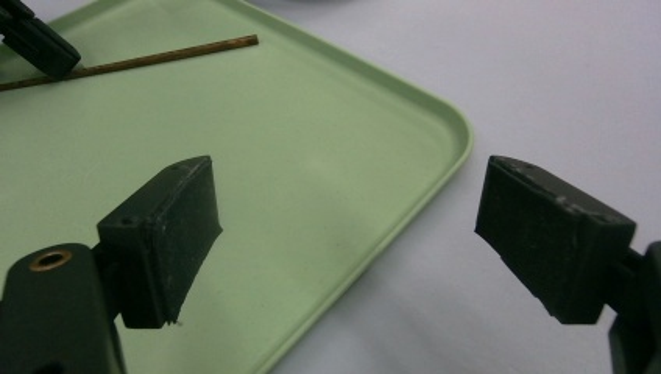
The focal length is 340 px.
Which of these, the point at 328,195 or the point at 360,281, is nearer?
the point at 360,281

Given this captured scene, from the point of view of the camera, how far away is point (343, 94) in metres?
0.231

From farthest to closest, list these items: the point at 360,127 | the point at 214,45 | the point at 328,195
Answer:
the point at 214,45 > the point at 360,127 > the point at 328,195

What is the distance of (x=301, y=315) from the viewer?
0.153 metres

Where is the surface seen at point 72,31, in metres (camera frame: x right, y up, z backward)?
(-0.248, 0.151, -0.324)

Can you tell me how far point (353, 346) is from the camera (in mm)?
146

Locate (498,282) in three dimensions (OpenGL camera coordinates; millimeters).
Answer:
(77, -43, -153)

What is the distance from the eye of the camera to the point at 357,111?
0.220m

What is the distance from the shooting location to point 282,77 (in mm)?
250

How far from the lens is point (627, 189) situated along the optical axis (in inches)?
6.74

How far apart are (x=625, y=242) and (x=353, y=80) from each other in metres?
0.195

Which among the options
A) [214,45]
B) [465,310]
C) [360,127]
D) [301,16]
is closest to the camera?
[465,310]

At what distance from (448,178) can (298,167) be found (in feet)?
0.275

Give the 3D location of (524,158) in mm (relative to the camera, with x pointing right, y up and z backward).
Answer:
(110, 17, -189)

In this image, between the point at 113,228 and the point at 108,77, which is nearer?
the point at 113,228

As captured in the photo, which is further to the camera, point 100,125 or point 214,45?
point 214,45

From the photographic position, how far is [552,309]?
3.06 inches

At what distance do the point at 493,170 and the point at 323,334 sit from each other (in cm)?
10.1

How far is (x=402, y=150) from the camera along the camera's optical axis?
0.648 ft

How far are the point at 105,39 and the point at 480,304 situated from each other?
1.216 ft

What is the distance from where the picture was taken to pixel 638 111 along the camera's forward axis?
19.8cm

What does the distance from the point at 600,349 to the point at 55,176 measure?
0.309 metres

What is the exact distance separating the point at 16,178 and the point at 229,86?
15.3 cm
